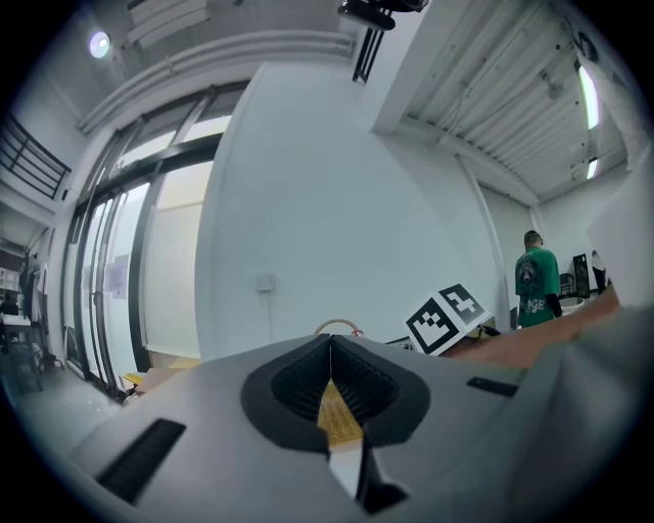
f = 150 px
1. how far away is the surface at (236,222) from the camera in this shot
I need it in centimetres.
73.6 cm
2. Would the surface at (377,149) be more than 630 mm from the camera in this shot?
Yes
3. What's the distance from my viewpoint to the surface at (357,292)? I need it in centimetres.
76.1 cm
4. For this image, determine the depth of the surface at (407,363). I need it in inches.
2.6 in
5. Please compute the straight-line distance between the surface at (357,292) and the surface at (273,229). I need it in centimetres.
53.6 cm
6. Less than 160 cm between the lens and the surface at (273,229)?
Yes
